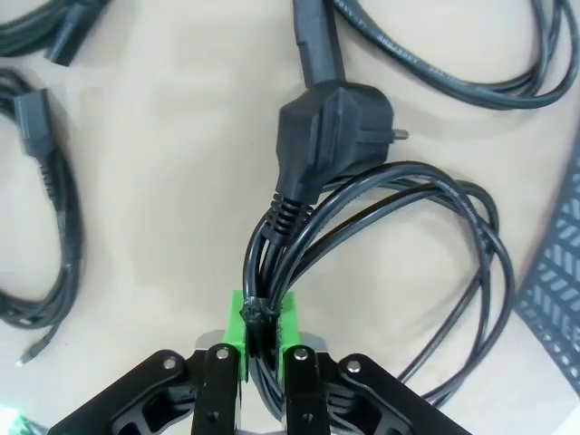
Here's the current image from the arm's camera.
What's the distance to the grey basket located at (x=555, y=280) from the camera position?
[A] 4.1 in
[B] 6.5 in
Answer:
B
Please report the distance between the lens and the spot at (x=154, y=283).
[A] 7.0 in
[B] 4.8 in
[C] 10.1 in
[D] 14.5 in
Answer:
A
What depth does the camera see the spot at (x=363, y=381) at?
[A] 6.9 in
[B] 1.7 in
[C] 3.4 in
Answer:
C
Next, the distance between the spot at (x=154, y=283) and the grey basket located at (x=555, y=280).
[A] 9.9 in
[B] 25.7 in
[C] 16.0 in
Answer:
A
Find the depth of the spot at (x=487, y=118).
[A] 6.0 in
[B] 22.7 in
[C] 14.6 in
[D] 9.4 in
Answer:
A
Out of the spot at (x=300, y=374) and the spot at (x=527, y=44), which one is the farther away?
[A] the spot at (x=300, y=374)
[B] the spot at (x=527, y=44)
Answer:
B
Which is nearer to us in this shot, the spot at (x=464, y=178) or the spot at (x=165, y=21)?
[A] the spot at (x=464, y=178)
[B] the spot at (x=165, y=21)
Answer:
B
